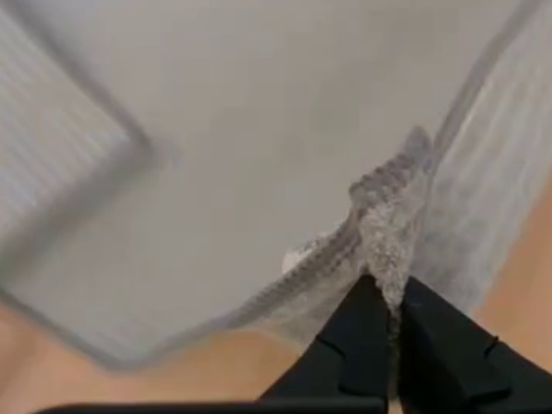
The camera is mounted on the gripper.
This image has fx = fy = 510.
Which object, the spot at (282, 232) or the spot at (394, 341), has more distance to the camera?
=> The spot at (282, 232).
Which object, the spot at (95, 16) or the spot at (485, 207), has more distance to the camera?
=> The spot at (95, 16).
Which object, the spot at (58, 391) or the spot at (370, 371), has more distance to the camera?
=> The spot at (58, 391).
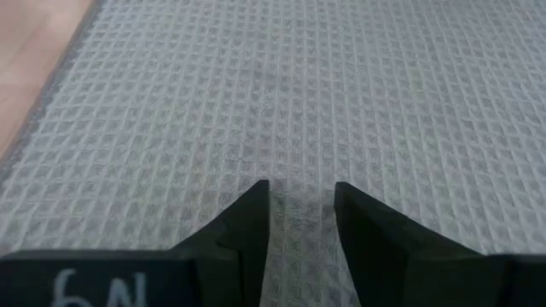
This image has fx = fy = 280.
Which object, the spot at (448, 244) or the spot at (134, 89), has more distance to the camera?
=> The spot at (134, 89).
Which object, the spot at (538, 202) or the spot at (479, 112), has more distance to the camera?
=> The spot at (479, 112).
Which object, the spot at (469, 109) or the spot at (397, 225), has more distance to the camera?
=> The spot at (469, 109).
